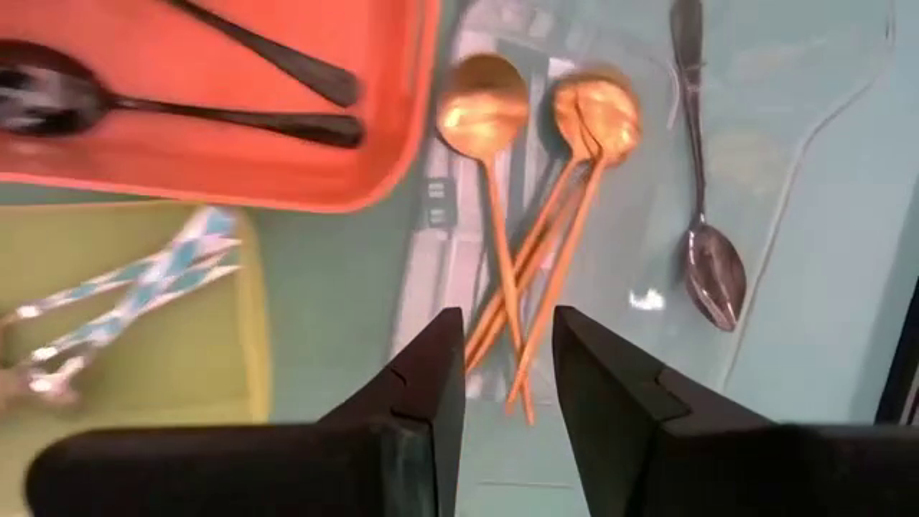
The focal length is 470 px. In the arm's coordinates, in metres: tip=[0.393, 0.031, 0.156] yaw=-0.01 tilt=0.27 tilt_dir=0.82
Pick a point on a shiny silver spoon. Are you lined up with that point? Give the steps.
Shiny silver spoon: pixel (715, 275)
Spot straight below the gripper: (422, 246)
Error right in the picture ≈ 0.184 m
Error up in the picture ≈ -0.021 m
Picture right, in the arm's axes = (cos(yaw), sin(yaw)) = (cos(-0.01), sin(-0.01)) = (1.000, -0.010)
Picture up, in the arm's axes = (-sin(yaw), cos(yaw)) = (0.010, 1.000)
Move = error right × picture right + error up × picture up = 0.184 × (1.000, -0.010) + (-0.021) × (0.010, 1.000) = (0.184, -0.023) m
New position = tip + move = (0.393, 0.031) + (0.184, -0.023) = (0.577, 0.008) m
Distance to move = √(0.184² + (-0.023)²) = 0.185 m
Lined up (within 0.02 m)? 0.185 ≥ 0.02, so no
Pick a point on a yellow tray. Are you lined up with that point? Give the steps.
Yellow tray: pixel (180, 374)
Spot straight below the gripper: (422, 246)
Error right in the picture ≈ -0.128 m
Error up in the picture ≈ -0.063 m
Picture right, in the arm's axes = (cos(yaw), sin(yaw)) = (cos(-0.01), sin(-0.01)) = (1.000, -0.010)
Picture up, in the arm's axes = (-sin(yaw), cos(yaw)) = (0.010, 1.000)
Move = error right × picture right + error up × picture up = -0.128 × (1.000, -0.010) + (-0.063) × (0.010, 1.000) = (-0.129, -0.062) m
New position = tip + move = (0.393, 0.031) + (-0.129, -0.062) = (0.264, -0.031) m
Distance to move = √((-0.129)² + (-0.062)²) = 0.143 m
Lined up (within 0.02 m)? 0.143 ≥ 0.02, so no
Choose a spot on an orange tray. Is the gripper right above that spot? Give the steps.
Orange tray: pixel (151, 155)
Spot straight below the gripper: (422, 246)
Error right in the picture ≈ -0.125 m
Error up in the picture ≈ 0.047 m
Picture right, in the arm's axes = (cos(yaw), sin(yaw)) = (cos(-0.01), sin(-0.01)) = (1.000, -0.010)
Picture up, in the arm's axes = (-sin(yaw), cos(yaw)) = (0.010, 1.000)
Move = error right × picture right + error up × picture up = -0.125 × (1.000, -0.010) + 0.047 × (0.010, 1.000) = (-0.125, 0.048) m
New position = tip + move = (0.393, 0.031) + (-0.125, 0.048) = (0.268, 0.079) m
Distance to move = √((-0.125)² + 0.048²) = 0.134 m
Lined up (within 0.02 m)? 0.134 ≥ 0.02, so no
